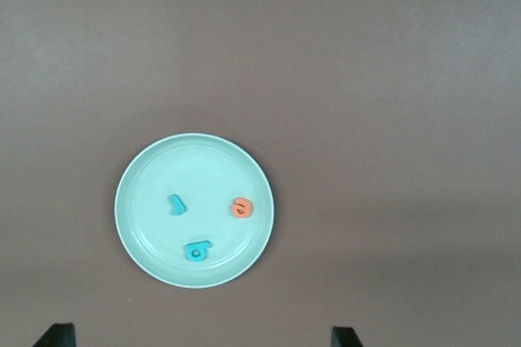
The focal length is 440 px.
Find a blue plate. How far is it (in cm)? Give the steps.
Location: (194, 196)
Endpoints: (114, 210), (273, 210)
Apparent size = 273 - 114 = 159 px
Actual size ≈ 19.9 cm
Depth = focal length · actual size / apparent size = 440 · 19.9 / 159 = 55.1 cm
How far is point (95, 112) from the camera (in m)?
0.548
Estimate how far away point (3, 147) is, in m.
0.556
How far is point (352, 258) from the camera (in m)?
0.574
